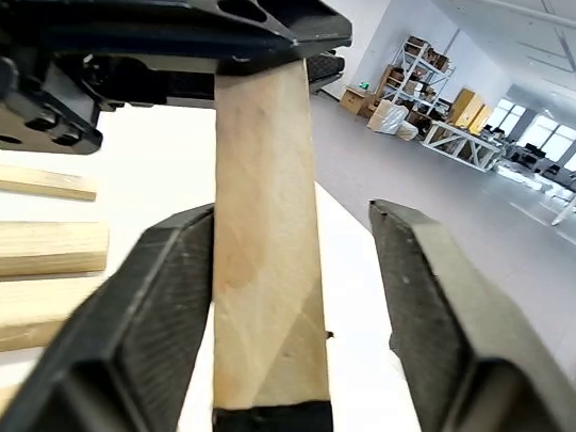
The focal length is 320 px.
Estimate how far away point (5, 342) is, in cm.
18.0
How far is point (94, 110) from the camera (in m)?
0.116
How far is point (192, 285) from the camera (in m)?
0.077
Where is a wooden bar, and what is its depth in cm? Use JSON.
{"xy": [262, 157], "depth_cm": 8.9}
